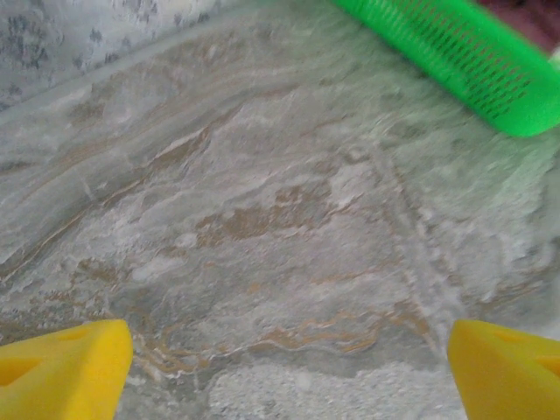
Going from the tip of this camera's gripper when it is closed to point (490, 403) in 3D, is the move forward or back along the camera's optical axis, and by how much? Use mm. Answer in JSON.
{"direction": "back", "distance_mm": 17}

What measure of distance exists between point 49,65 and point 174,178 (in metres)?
0.176

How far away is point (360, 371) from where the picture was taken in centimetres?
24.0

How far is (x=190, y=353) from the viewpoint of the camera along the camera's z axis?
0.779 ft

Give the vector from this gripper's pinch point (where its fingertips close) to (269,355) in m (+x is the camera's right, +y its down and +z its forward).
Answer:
(-0.012, 0.067, 0.148)

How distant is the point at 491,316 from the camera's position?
0.263 metres

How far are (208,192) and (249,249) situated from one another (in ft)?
0.201

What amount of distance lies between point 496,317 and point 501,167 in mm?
143

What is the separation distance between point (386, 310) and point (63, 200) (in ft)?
0.890

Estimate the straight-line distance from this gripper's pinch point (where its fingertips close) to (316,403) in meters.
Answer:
0.168

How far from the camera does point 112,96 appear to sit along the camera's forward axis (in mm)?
324

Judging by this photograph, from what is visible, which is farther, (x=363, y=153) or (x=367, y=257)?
(x=363, y=153)

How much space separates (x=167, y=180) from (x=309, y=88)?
0.167 metres

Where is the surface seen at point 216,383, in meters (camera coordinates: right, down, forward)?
(-0.046, 0.117, 0.231)

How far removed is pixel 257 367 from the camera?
9.30 inches

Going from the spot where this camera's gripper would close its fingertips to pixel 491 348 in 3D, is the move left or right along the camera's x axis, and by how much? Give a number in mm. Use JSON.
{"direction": "right", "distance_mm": 44}

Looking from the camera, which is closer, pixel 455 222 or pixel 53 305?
pixel 53 305

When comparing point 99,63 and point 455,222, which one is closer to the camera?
point 455,222

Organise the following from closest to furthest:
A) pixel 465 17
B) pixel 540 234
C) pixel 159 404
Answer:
pixel 159 404 → pixel 465 17 → pixel 540 234

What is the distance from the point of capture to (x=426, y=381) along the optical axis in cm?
24.0

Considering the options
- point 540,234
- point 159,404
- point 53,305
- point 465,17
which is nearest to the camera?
point 159,404

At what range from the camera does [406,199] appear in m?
0.301

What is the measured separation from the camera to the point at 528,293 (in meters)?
0.273

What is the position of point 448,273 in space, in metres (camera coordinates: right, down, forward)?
(0.132, 0.051, 0.275)

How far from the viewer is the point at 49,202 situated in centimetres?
27.6

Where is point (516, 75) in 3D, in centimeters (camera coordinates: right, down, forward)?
(18.4, -10.7, 26.9)

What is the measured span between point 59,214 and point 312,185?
0.208 metres
